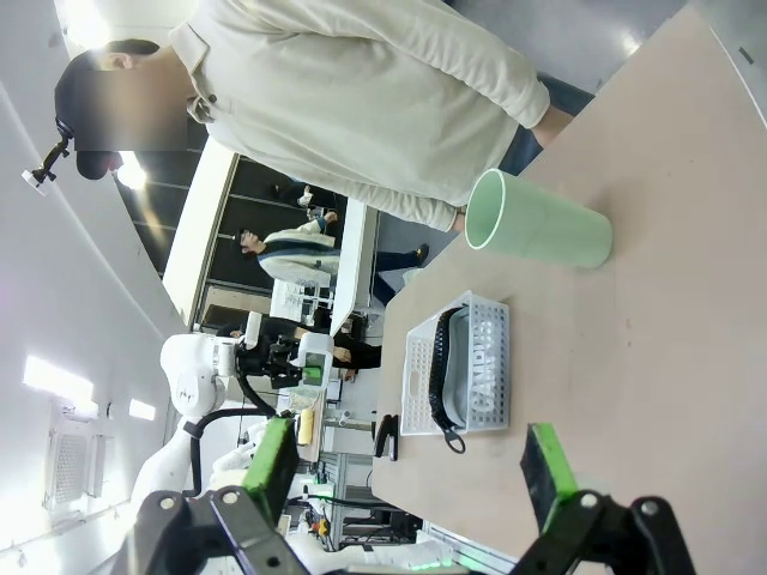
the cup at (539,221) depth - 416 mm
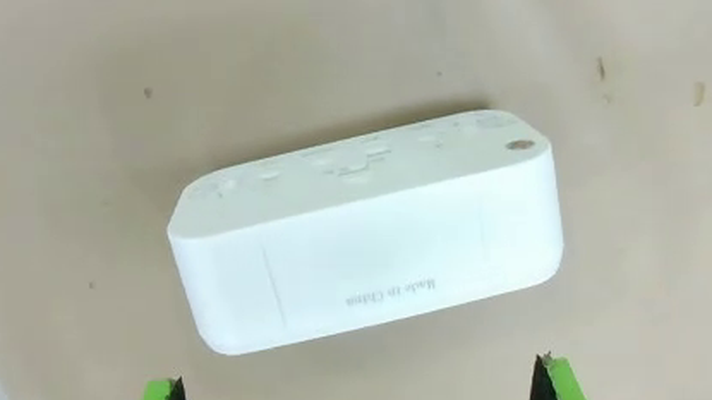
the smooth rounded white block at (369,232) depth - 196 mm
